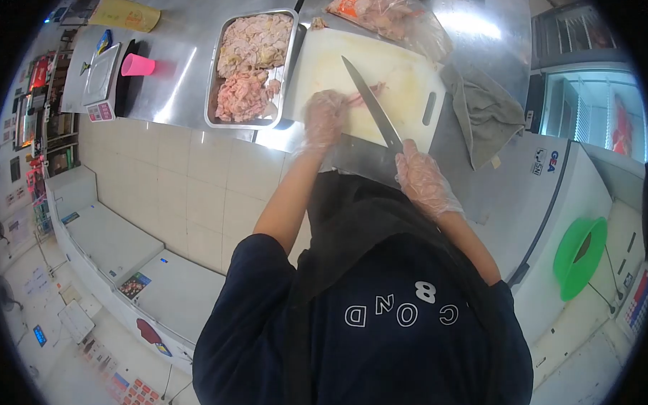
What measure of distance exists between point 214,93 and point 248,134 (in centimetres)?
15.0

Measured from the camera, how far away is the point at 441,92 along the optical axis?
410mm

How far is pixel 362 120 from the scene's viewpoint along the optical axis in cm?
45.8

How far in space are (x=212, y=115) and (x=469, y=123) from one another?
0.631 metres

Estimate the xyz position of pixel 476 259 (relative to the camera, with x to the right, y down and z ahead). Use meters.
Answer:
(0.241, 0.087, 0.278)

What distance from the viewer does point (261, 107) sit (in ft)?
1.549

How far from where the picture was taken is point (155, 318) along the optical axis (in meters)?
1.027

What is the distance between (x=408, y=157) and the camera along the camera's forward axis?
0.358 meters

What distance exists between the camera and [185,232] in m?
1.685

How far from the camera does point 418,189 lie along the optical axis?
0.337 meters

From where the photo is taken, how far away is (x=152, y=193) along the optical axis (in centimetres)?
160.3

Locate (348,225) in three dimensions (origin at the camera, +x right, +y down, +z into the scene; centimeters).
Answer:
(3.4, 3.3, 31.3)

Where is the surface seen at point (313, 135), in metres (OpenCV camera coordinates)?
(-0.021, -0.130, 0.412)

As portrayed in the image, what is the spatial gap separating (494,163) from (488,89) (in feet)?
0.641

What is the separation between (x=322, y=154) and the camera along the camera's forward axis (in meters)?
0.408
